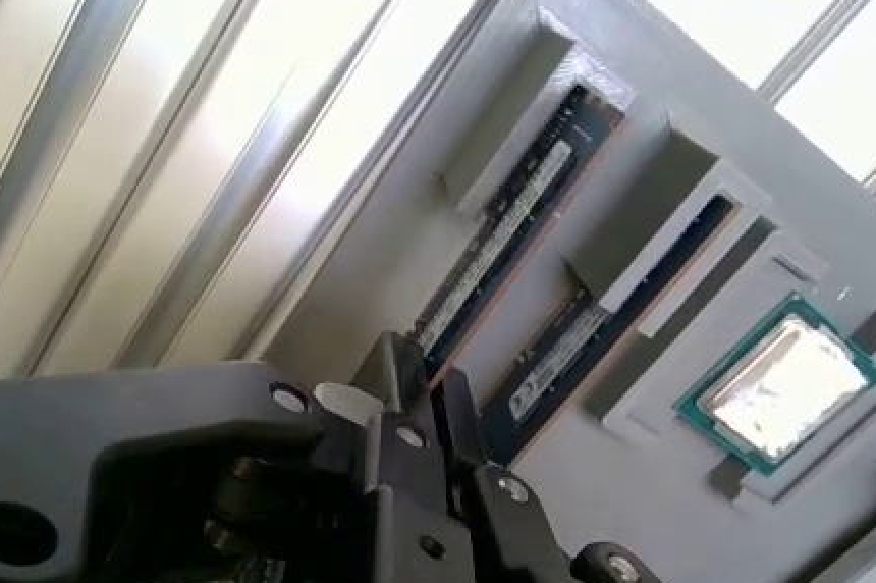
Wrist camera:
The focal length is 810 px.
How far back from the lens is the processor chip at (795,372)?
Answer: 18.7 centimetres
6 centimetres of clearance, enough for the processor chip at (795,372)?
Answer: yes
